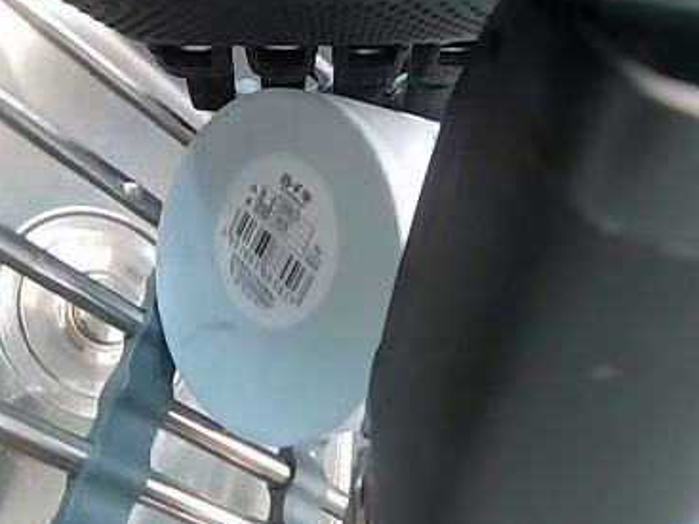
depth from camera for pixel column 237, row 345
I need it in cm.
10.0

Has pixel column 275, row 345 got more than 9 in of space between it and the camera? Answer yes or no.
no

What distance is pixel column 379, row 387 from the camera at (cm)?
7.0

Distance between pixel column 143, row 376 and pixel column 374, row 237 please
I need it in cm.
7.3

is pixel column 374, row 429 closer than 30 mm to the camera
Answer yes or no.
no

